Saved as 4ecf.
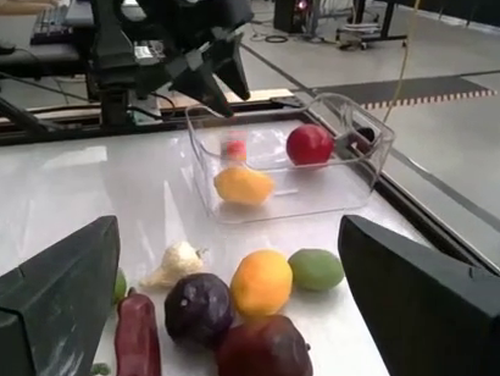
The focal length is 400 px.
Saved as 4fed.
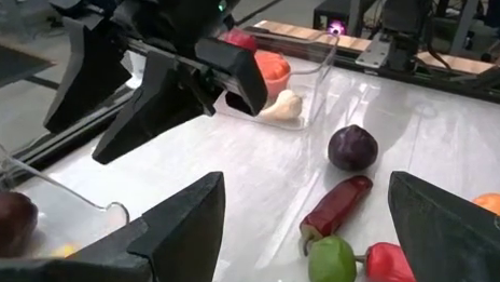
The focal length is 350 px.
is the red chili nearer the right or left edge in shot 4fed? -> right
